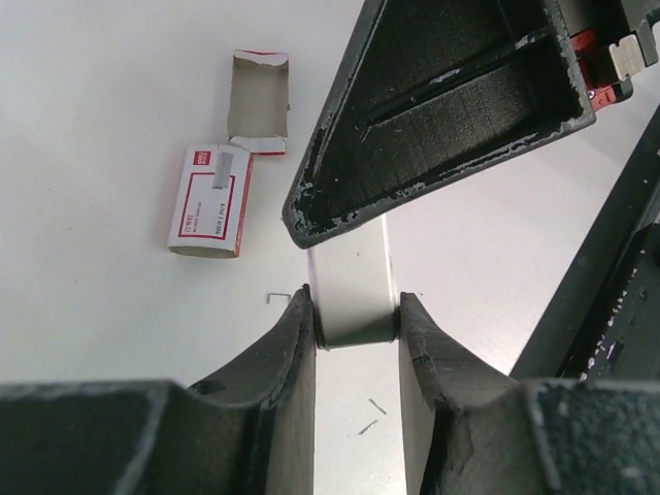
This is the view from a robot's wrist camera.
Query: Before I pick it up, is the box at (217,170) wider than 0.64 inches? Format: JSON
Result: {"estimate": true}
